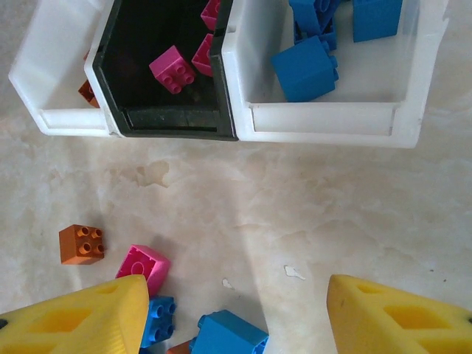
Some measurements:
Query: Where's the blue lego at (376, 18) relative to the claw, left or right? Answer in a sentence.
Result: Relative to my fingers, the blue lego at (376, 18) is on my right.
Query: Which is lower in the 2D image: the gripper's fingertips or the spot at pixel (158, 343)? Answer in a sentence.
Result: In the 2D image, the spot at pixel (158, 343) appears lower than the gripper's fingertips.
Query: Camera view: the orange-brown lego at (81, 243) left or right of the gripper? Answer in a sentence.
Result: Measured against the claw, the orange-brown lego at (81, 243) lies left.
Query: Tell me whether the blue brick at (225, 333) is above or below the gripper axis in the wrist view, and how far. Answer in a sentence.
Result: Looking through the wrist camera, the vertical separation between the gripper's forward line and the blue brick at (225, 333) is 9.7 cm down.
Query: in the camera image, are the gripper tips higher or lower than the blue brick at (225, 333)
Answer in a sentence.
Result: In the camera image, the gripper tips appear higher than the blue brick at (225, 333).
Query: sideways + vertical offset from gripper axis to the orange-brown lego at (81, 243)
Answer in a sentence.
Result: The alignment correction needed for the orange-brown lego at (81, 243) in the gripper's frame is 14.1 cm left and 9.4 cm down.
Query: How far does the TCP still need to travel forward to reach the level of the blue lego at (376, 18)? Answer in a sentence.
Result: The blue lego at (376, 18) lies ahead of the gripper tips, along the gripper axis, by 17.3 cm.
